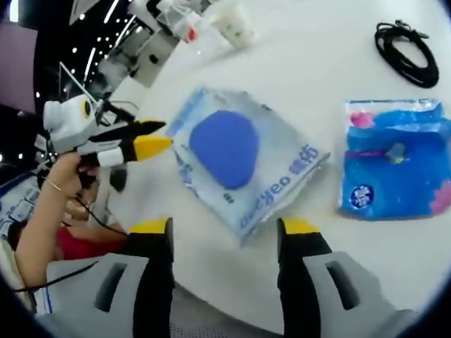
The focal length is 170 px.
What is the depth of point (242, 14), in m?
0.215
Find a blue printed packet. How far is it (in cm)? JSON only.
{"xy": [288, 159], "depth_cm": 13.6}
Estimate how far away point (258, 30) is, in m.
0.273
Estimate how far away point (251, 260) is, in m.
0.123
